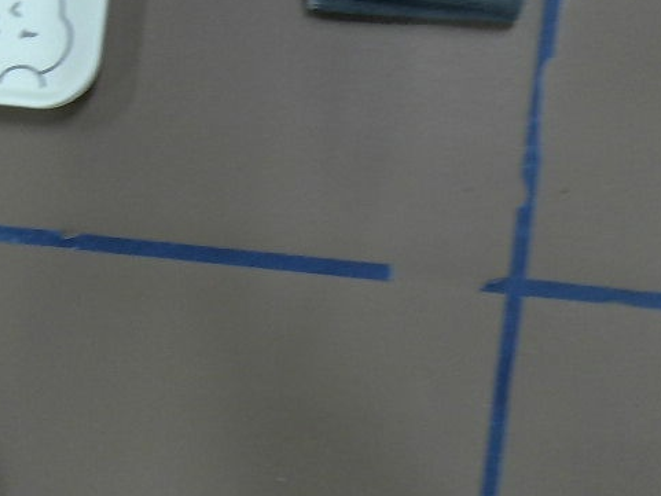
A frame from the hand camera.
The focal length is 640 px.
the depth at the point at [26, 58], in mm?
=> The camera is 363 millimeters from the point at [26, 58].
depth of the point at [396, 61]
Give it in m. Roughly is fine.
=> Somewhere near 0.37 meters.
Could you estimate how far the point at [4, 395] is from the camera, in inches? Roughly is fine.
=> Approximately 14 inches.
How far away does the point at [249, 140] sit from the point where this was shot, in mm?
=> The point at [249, 140] sits about 368 millimeters away.
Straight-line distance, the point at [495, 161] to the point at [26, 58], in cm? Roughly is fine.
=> That's roughly 28 centimeters.
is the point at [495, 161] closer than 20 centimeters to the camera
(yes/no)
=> no
